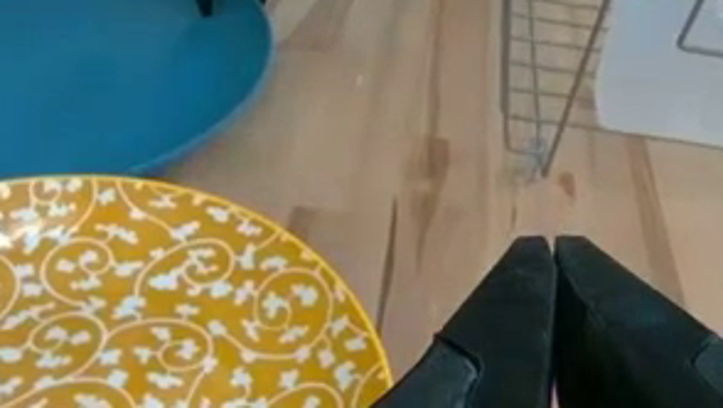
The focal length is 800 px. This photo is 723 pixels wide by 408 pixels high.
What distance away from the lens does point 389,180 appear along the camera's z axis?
1.236 feet

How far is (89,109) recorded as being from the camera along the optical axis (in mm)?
393

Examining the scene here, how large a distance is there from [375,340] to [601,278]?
17.5 cm

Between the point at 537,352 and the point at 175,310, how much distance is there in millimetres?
233

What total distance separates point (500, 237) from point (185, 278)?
5.32 inches

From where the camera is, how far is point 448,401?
64 millimetres

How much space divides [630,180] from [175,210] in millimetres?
219

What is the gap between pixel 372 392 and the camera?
249mm

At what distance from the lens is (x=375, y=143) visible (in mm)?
397

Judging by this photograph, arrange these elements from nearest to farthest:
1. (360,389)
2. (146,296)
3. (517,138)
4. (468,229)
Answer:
(360,389) → (146,296) → (468,229) → (517,138)

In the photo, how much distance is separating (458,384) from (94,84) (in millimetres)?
376

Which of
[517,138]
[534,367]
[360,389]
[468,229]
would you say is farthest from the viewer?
[517,138]

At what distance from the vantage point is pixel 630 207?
37.3 cm

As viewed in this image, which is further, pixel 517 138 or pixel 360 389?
pixel 517 138

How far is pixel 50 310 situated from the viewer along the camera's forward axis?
0.287m

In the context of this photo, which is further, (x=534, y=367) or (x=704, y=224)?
(x=704, y=224)

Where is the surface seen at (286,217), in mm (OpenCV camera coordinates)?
(-30, 5, 354)

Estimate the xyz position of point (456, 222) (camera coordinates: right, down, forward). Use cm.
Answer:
(4.4, 0.8, 35.8)

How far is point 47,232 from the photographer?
12.04 inches

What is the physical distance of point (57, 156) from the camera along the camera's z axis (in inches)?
14.37

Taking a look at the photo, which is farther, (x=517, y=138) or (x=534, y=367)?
(x=517, y=138)

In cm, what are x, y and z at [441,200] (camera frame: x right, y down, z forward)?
(3.8, -0.2, 36.9)

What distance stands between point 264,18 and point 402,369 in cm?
21.9
